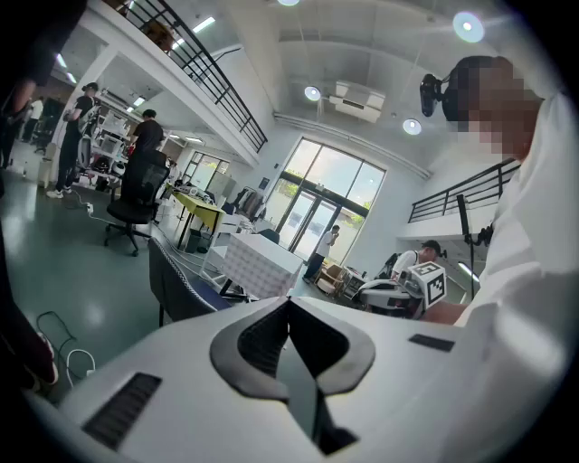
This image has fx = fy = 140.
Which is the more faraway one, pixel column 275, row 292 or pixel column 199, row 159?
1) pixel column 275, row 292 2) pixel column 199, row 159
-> 2
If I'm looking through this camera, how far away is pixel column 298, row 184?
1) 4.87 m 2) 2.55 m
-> 1
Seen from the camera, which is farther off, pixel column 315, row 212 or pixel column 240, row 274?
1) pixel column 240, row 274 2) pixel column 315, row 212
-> 2
